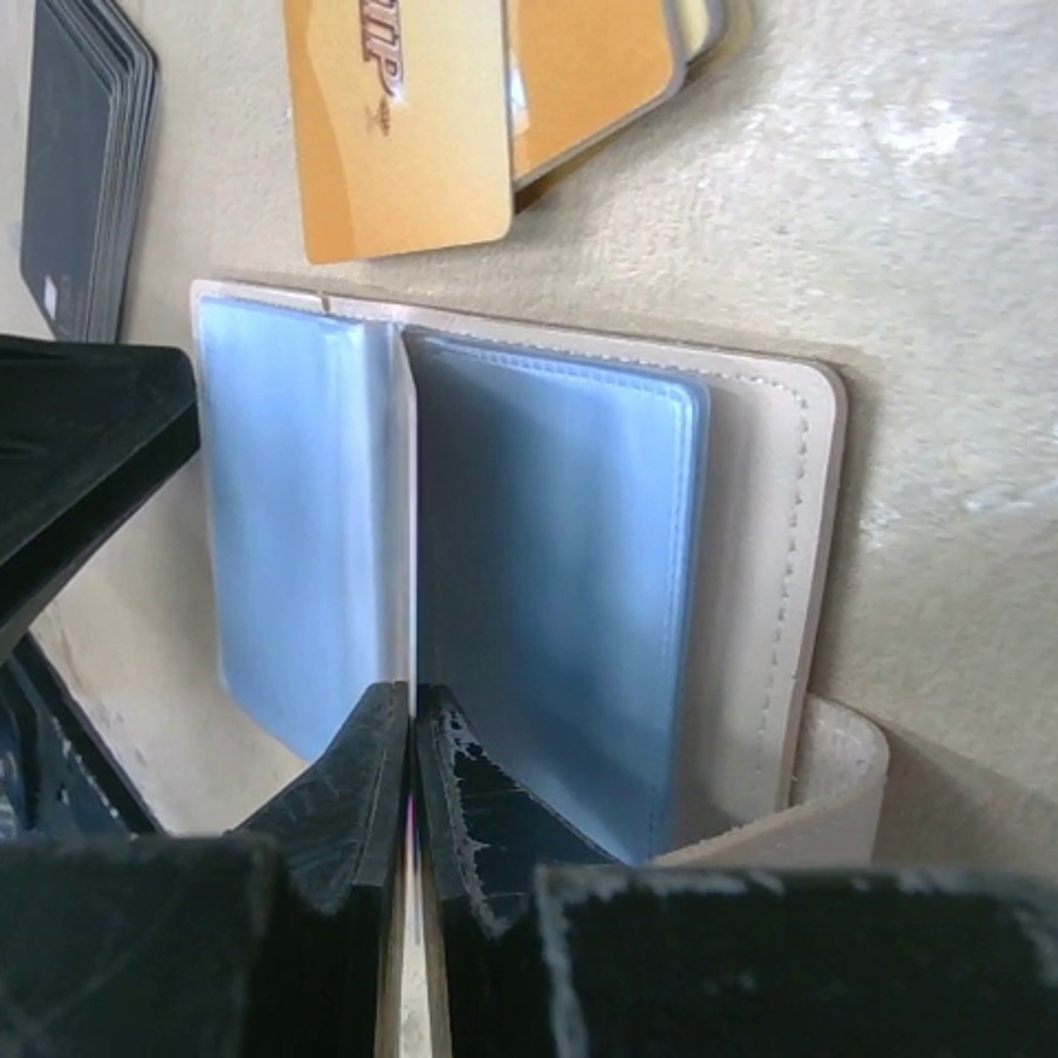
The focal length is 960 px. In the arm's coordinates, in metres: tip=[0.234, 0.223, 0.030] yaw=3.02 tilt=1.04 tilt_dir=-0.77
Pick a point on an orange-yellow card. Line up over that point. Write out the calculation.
Orange-yellow card: pixel (594, 67)
Where the gripper would land: (499, 684)
Error right in the image ~ 0.022 m
Error up in the image ~ 0.089 m
Image right, in the arm's axes = (cos(yaw), sin(yaw)) = (cos(3.02), sin(3.02)) = (-0.993, 0.121)
Image up, in the arm's axes = (-sin(yaw), cos(yaw)) = (-0.121, -0.993)
Move = error right * image right + error up * image up = 0.022 * (-0.993, 0.121) + 0.089 * (-0.121, -0.993) = (-0.033, -0.086) m
New position = tip + move = (0.234, 0.223) + (-0.033, -0.086) = (0.201, 0.137) m
Distance to move = sqrt((-0.033)**2 + (-0.086)**2) = 0.092 m
Already lined up (within 0.02 m)? 0.092 >= 0.02, so no
